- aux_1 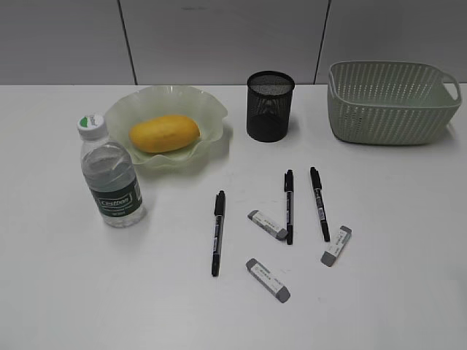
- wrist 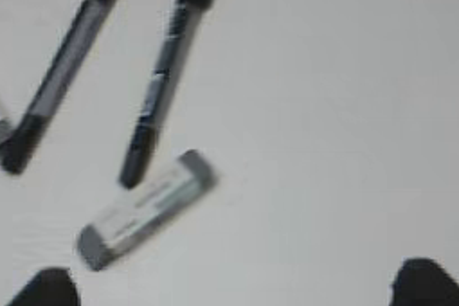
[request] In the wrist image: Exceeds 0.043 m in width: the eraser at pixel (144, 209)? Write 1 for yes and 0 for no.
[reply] 0
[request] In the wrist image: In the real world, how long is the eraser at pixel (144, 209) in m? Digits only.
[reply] 0.06
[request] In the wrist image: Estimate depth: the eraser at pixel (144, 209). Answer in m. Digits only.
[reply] 0.34
